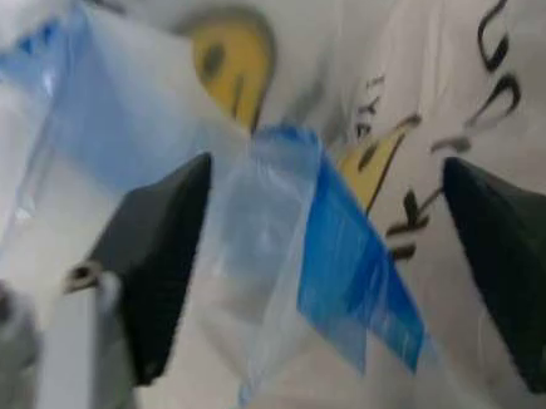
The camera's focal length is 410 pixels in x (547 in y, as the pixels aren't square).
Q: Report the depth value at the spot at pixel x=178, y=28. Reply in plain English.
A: The camera sees the spot at pixel x=178, y=28 at a depth of 0.25m.
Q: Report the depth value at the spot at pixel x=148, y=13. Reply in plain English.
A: The camera sees the spot at pixel x=148, y=13 at a depth of 0.24m.
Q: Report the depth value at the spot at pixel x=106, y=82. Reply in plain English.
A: The camera sees the spot at pixel x=106, y=82 at a depth of 0.23m.
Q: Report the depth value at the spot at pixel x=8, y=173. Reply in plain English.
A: The camera sees the spot at pixel x=8, y=173 at a depth of 0.21m.
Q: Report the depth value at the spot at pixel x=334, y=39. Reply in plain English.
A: The camera sees the spot at pixel x=334, y=39 at a depth of 0.33m.
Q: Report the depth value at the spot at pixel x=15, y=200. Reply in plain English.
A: The camera sees the spot at pixel x=15, y=200 at a depth of 0.22m.
